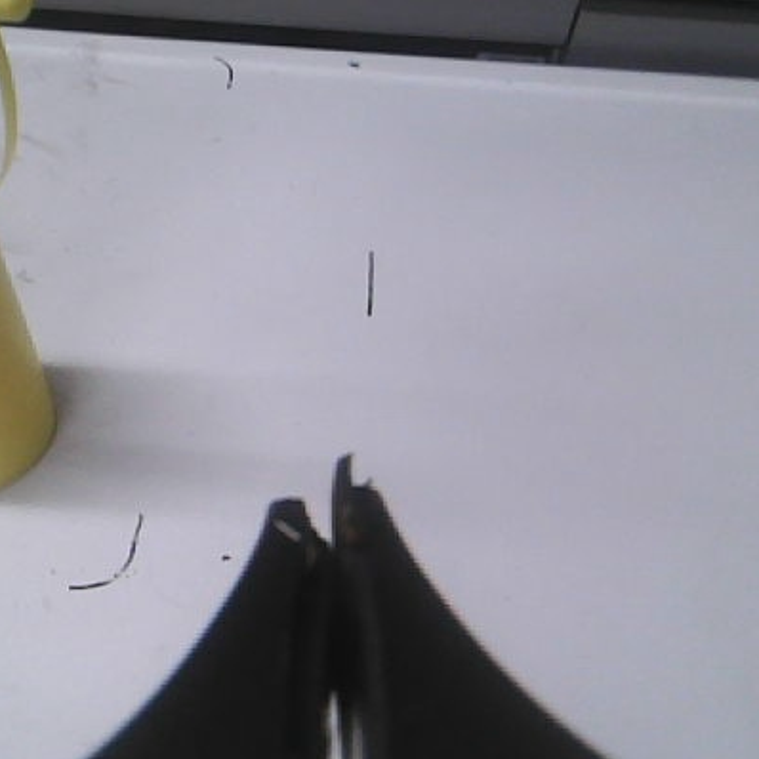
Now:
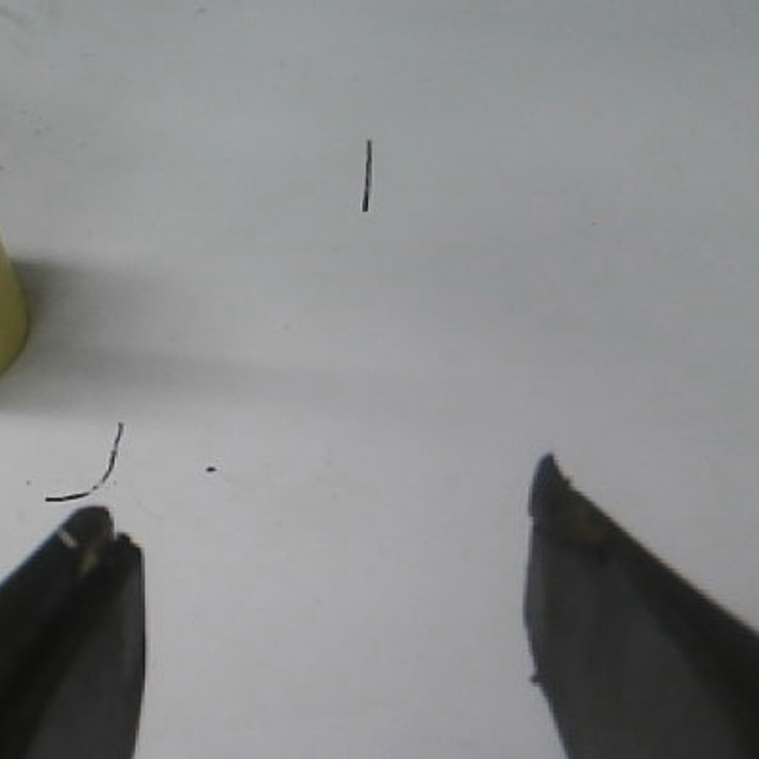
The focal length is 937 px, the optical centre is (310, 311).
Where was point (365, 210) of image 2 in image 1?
[369, 314]
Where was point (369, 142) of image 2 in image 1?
[371, 252]
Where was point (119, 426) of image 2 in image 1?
[139, 517]
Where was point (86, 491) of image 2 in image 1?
[108, 579]
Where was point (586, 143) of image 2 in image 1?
[570, 254]
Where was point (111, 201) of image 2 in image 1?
[133, 310]
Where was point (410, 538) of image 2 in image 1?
hidden
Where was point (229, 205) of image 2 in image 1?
[241, 312]
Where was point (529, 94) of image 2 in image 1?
[516, 210]
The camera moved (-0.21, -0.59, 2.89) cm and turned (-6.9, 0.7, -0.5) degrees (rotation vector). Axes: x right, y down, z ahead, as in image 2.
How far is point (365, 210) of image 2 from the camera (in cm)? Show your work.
In image 1: (369, 314)
Lens distortion: small
With the camera's turn undone = (369, 314) rotated by (6.9, -0.7, 0.5) degrees = (358, 201)
Parallax in y = 201 - 210 = -9 px, too small to triangulate
Depth: about 38.9 cm
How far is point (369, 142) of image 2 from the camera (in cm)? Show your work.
In image 1: (371, 252)
Lens distortion: small
With the camera's turn undone = (371, 252) rotated by (6.9, -0.7, 0.5) degrees = (361, 138)
Parallax in x = 361 - 369 = -8 px, too small to triangulate
Depth: about 40.7 cm
